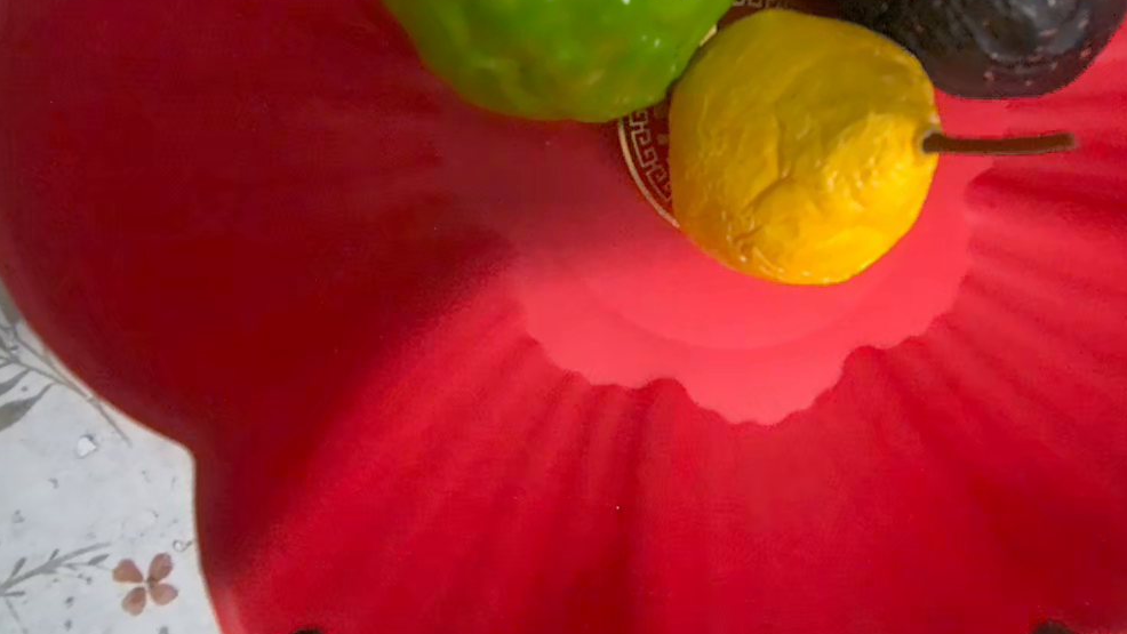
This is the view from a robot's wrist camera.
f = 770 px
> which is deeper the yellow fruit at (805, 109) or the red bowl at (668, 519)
the red bowl
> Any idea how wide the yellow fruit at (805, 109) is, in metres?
about 0.049 metres
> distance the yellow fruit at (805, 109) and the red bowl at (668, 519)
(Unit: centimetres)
about 8.9 centimetres
